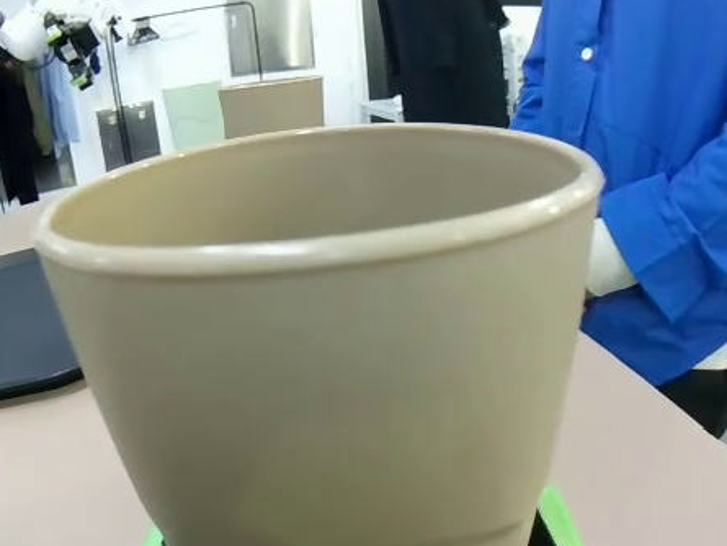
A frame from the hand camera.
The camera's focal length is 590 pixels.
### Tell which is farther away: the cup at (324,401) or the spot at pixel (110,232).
the spot at pixel (110,232)

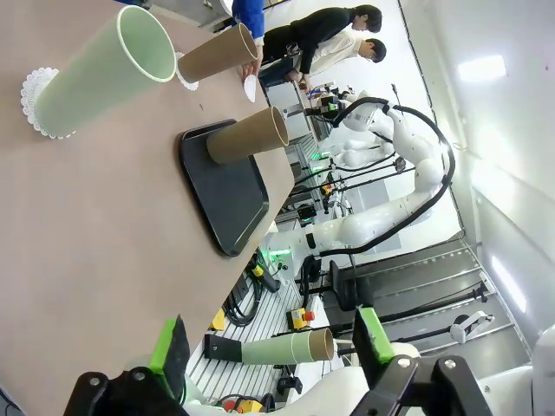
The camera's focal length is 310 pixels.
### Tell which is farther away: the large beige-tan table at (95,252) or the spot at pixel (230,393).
the spot at pixel (230,393)

